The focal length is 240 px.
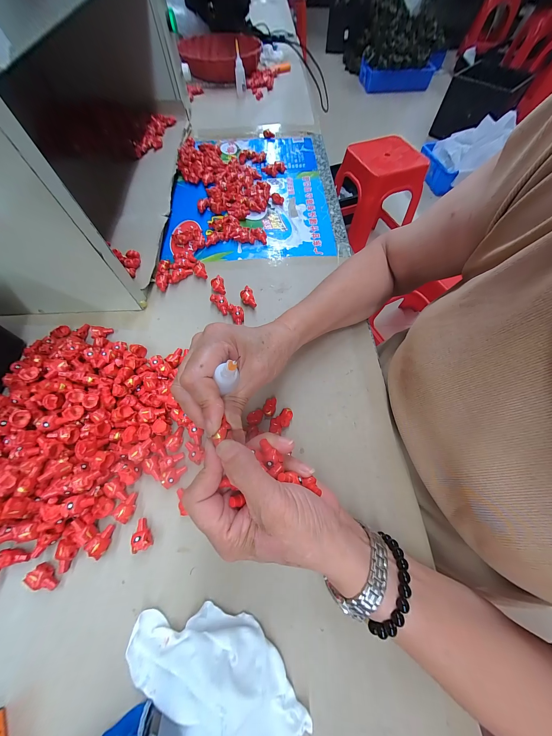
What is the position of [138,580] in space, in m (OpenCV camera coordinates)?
(-0.124, 0.191, 0.213)

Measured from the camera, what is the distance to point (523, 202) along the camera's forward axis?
16.2 cm

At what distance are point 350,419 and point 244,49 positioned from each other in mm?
1020

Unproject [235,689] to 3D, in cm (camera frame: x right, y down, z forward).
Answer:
(-2.8, 22.5, 16.6)

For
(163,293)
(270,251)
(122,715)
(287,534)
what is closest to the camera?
(287,534)

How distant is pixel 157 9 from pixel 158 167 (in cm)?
25.3

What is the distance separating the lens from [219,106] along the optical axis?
2.166ft

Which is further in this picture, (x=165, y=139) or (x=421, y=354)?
(x=165, y=139)

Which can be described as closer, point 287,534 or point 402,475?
point 287,534

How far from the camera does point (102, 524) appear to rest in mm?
237

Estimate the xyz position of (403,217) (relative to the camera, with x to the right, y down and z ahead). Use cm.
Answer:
(67.1, -78.8, 124.4)

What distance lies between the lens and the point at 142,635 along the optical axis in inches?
7.52

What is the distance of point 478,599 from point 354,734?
0.442 ft

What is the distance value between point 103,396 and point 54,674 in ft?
0.745

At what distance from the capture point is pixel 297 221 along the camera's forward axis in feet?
1.403

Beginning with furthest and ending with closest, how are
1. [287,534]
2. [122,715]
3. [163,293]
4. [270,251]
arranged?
[270,251] → [163,293] → [122,715] → [287,534]

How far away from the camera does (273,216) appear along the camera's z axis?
435 millimetres

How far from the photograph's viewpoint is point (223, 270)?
37.3cm

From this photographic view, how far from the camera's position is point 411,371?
0.242 metres

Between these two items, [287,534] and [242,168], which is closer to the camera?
[287,534]

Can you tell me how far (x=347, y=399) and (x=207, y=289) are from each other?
25.9 centimetres

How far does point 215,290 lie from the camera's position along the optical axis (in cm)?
34.6

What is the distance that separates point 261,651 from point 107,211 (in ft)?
2.739
